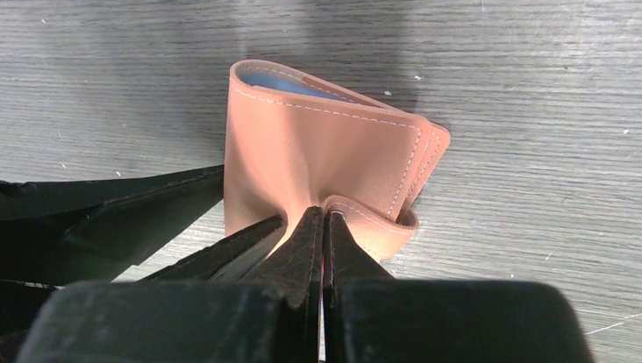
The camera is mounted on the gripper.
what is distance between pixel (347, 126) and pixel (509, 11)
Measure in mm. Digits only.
56

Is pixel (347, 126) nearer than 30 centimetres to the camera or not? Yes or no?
yes

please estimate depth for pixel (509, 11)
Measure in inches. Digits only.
3.9

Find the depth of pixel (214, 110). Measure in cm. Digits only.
14.5

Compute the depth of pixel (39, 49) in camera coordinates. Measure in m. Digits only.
0.144

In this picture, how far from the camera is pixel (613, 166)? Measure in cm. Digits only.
12.2

